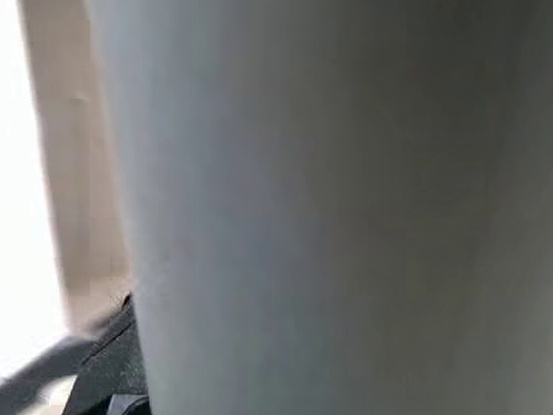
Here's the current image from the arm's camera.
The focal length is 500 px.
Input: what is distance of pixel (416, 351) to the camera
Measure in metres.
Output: Depth: 0.052 m.
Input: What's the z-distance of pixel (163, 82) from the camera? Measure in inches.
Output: Close to 1.9 in.
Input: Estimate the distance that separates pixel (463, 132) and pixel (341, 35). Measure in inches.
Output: That's roughly 0.5 in.
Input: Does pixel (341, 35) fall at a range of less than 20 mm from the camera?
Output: no
